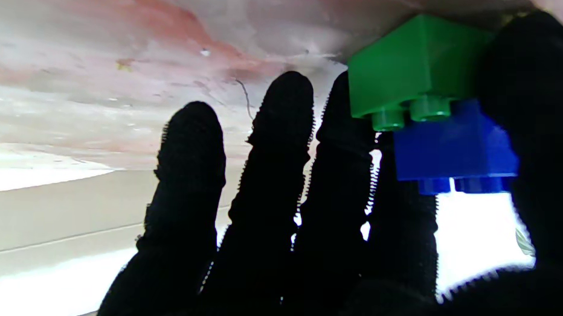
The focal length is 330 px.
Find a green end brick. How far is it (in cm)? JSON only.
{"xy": [410, 72], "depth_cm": 7.8}
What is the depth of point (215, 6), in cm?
7.5
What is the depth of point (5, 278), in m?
0.304
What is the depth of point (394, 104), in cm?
8.4
